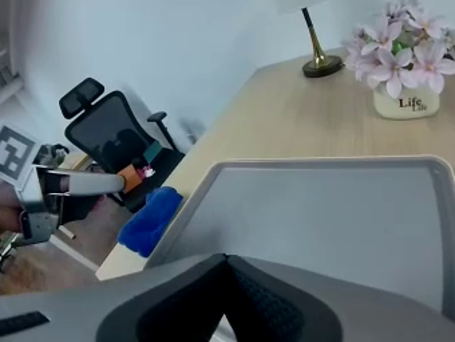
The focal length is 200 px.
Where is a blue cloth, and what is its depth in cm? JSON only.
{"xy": [142, 232], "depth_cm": 33.9}
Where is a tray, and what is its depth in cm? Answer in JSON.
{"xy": [380, 223], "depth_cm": 19.1}
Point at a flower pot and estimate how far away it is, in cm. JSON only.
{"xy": [391, 107], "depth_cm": 29.8}
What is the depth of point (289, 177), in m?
0.31
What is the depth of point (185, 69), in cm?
112.4
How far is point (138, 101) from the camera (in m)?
1.50
